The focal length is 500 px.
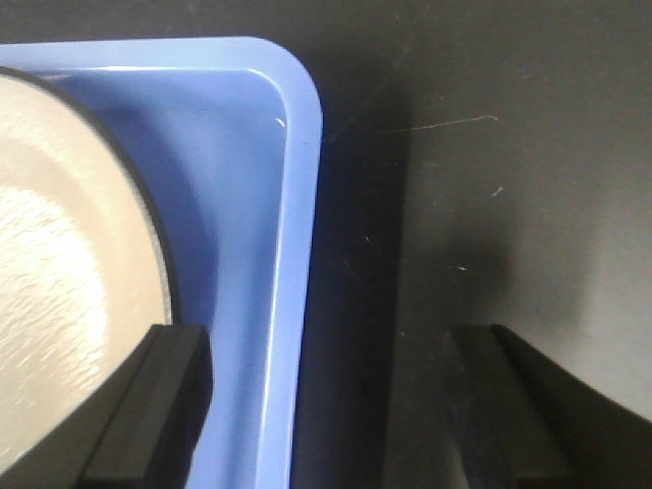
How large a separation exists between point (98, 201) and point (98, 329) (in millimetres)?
56

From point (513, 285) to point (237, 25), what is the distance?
16.8 cm

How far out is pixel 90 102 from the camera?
0.784 ft

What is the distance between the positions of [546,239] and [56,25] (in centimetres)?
25.7

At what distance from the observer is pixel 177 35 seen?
246 millimetres

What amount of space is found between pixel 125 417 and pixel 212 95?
0.16 meters

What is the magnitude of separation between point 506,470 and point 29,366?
22.7 centimetres

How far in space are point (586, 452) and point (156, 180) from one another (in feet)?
0.68

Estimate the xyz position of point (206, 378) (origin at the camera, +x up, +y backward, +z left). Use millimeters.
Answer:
(-32, -108, 25)

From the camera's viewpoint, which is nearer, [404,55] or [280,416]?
[280,416]

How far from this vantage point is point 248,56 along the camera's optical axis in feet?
0.63

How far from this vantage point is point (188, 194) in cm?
23.1

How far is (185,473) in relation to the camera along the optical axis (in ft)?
0.31

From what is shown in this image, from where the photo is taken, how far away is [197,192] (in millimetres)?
229

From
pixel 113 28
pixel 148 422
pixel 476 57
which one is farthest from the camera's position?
pixel 113 28

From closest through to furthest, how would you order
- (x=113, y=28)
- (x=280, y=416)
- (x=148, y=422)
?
(x=148, y=422) < (x=280, y=416) < (x=113, y=28)

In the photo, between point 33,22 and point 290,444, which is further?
point 33,22

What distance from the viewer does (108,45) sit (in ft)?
0.69

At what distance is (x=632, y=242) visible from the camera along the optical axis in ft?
0.59

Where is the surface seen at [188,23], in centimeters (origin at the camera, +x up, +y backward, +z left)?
(9.9, -24.6, 6.5)

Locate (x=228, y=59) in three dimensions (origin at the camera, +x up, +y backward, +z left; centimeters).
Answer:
(6.4, -19.3, 3.6)

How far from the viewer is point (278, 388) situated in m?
0.17

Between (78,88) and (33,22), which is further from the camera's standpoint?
(33,22)
